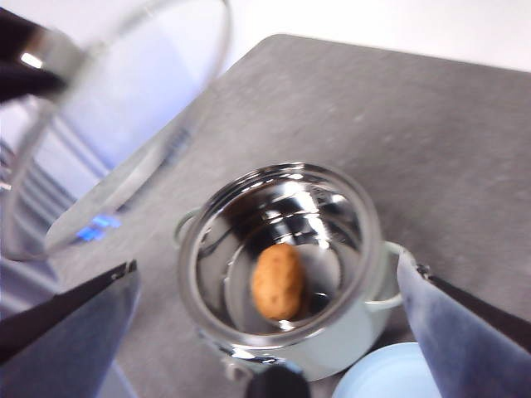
find the forward offset of the potato from the fingertips along the gripper's pointing direction
(A) 5.2cm
(B) 24.5cm
(C) 11.3cm
B
What lateral offset do the fingertips have to make up to be aligned with the potato, in cm?
Right by 0.7cm.
Please tell me how far I should go up or down in the tool frame to center on the potato.
(A) up by 17.3cm
(B) down by 17.3cm
B
